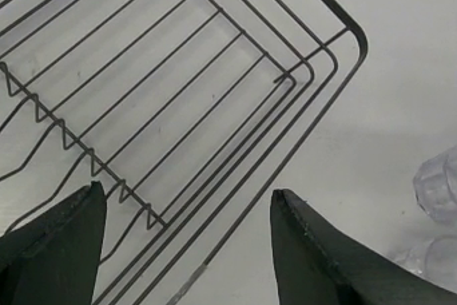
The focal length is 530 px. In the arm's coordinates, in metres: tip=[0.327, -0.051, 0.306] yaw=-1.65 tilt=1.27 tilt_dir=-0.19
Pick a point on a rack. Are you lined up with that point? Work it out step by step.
Rack: at (130, 39)
Where the gripper would land if lowered straight down: (77, 283)
Offset right in the image ~ 0.026 m
Offset up in the image ~ 0.218 m
Image right, in the arm's axes = (cos(yaw), sin(yaw)) = (cos(-1.65), sin(-1.65)) = (-0.079, -0.997)
Image up, in the arm's axes = (-sin(yaw), cos(yaw)) = (0.997, -0.079)
Move = offset right * image right + offset up * image up = 0.026 * (-0.079, -0.997) + 0.218 * (0.997, -0.079) = (0.215, -0.043) m
New position = tip + move = (0.327, -0.051) + (0.215, -0.043) = (0.542, -0.094) m
Length of the move = sqrt(0.215**2 + (-0.043)**2) = 0.219 m
Lined up (within 0.02 m)? 0.219 >= 0.02, so no
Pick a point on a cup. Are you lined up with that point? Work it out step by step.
Cup: at (444, 179)
Where the gripper would land if lowered straight down: (77, 283)
Offset right in the image ~ 0.339 m
Offset up in the image ~ 0.107 m
Image right, in the arm's axes = (cos(yaw), sin(yaw)) = (cos(-1.65), sin(-1.65)) = (-0.079, -0.997)
Image up, in the arm's axes = (-sin(yaw), cos(yaw)) = (0.997, -0.079)
Move = offset right * image right + offset up * image up = 0.339 * (-0.079, -0.997) + 0.107 * (0.997, -0.079) = (0.080, -0.346) m
New position = tip + move = (0.327, -0.051) + (0.080, -0.346) = (0.407, -0.397) m
Length of the move = sqrt(0.080**2 + (-0.346)**2) = 0.355 m
Lined up (within 0.02 m)? 0.355 >= 0.02, so no
